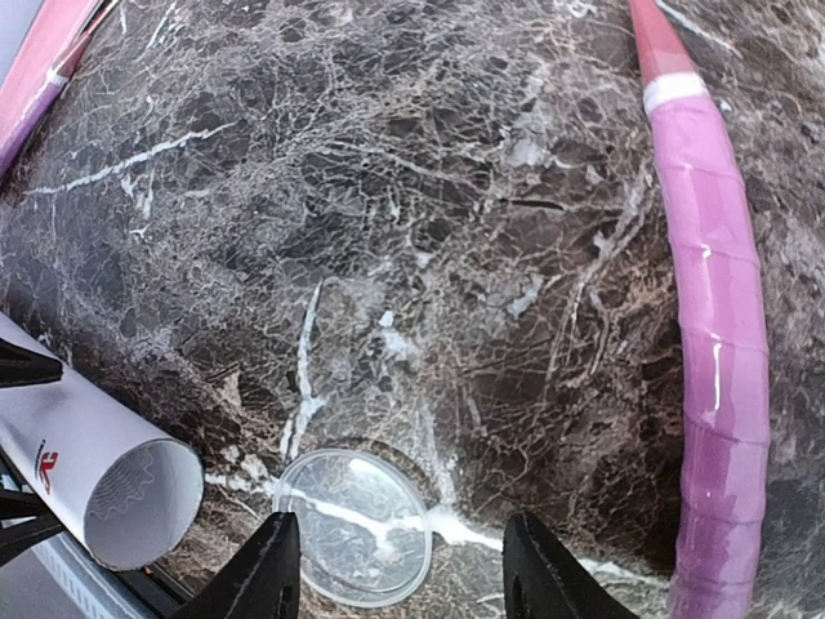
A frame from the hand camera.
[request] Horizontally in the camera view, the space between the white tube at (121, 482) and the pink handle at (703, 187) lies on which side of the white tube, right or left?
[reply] Right
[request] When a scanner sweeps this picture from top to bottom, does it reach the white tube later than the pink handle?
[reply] Yes
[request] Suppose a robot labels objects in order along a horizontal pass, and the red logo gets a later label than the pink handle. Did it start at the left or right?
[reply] Right
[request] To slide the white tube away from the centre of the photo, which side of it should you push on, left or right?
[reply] Right
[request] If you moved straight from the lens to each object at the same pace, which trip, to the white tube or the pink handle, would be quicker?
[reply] The pink handle
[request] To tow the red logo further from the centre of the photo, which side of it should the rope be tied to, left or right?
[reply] Left
